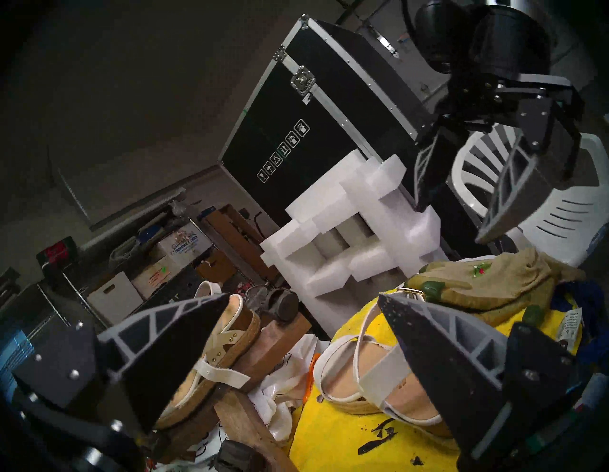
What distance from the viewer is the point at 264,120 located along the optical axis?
122.3 cm

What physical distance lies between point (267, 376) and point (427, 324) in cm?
32.9

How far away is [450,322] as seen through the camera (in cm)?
7.3

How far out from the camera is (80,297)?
4.663 feet

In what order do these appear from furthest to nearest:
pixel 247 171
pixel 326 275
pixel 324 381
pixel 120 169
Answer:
pixel 120 169 > pixel 247 171 > pixel 326 275 > pixel 324 381

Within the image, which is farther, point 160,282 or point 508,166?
point 160,282

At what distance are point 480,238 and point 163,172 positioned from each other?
10.784 feet

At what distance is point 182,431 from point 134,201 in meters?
2.71

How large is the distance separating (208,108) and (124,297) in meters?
2.92

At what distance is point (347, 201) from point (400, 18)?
2774 millimetres

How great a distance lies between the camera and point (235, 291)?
228.5 cm

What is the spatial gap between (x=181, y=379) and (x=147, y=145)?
3.58m

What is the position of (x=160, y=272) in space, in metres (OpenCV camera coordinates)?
(-1.212, 0.327, 1.871)

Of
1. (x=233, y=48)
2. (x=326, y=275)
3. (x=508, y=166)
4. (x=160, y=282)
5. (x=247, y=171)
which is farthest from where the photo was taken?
(x=233, y=48)

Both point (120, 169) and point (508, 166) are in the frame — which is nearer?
point (508, 166)

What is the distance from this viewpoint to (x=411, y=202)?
103.8cm

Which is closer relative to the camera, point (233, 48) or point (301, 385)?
point (301, 385)

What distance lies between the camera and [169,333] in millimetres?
71

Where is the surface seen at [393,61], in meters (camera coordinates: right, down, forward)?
(1.042, -1.993, 2.411)

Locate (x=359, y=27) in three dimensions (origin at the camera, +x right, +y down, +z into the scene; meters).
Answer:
(0.650, -2.393, 2.319)

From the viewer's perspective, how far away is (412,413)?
130mm

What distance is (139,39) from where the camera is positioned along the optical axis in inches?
64.91

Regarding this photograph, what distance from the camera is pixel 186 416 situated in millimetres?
276
